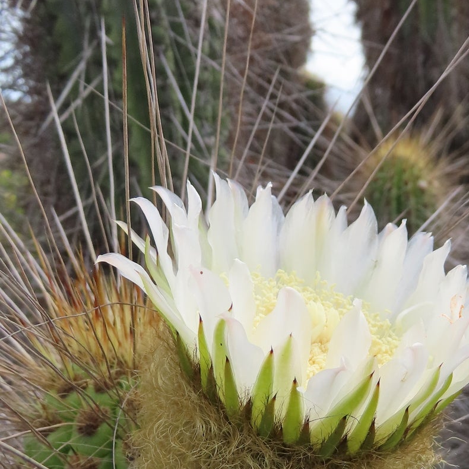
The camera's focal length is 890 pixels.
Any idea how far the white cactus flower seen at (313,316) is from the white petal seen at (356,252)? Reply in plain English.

It's about 3.9 cm.

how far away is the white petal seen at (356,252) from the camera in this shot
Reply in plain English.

Its depth is about 25.3 cm.

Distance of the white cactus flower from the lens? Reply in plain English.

It's roughly 22.1 cm from the lens.

